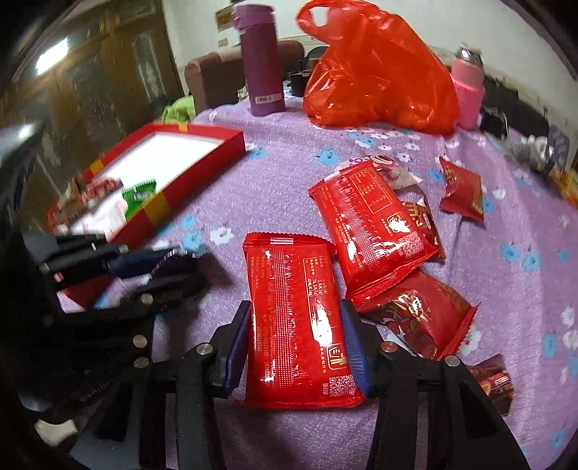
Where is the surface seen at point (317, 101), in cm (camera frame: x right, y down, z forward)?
(3.3, -21.1, 26.7)

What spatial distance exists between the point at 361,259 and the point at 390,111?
26.6cm

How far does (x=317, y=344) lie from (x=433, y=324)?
59 millimetres

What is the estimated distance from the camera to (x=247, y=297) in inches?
5.46

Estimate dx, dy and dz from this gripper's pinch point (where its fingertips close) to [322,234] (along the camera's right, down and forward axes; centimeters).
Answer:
(2.0, -4.8, 3.7)

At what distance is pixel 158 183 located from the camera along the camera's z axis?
228 millimetres

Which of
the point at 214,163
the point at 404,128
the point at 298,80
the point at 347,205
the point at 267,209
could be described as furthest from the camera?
the point at 298,80

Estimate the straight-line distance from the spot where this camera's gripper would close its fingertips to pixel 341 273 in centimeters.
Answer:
3.8

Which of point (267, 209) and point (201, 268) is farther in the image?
point (267, 209)

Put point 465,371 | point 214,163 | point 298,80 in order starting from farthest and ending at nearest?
point 298,80 → point 214,163 → point 465,371

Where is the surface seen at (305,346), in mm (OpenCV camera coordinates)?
(5, 48, 101)

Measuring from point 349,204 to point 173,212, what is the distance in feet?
0.549

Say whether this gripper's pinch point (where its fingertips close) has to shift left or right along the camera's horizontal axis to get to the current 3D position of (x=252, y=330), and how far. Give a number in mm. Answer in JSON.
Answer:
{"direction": "left", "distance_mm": 23}

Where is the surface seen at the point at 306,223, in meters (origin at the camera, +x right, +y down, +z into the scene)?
(0.009, -0.020, 0.174)

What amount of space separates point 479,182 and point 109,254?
324mm

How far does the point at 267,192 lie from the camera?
201mm

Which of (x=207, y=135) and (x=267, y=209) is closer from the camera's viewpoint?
(x=267, y=209)

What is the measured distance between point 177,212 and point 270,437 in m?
0.205

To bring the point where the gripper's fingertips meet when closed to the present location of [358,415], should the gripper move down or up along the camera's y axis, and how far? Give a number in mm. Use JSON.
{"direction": "down", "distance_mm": 49}

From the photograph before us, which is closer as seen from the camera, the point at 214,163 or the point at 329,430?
the point at 329,430

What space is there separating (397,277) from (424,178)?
0.479ft

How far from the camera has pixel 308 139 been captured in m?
0.243

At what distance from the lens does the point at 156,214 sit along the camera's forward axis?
7.16 inches

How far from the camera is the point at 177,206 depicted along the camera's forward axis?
0.665 ft

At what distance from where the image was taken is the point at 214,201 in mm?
201

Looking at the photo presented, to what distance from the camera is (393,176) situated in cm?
17.4

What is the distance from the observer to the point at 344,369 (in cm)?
9.3
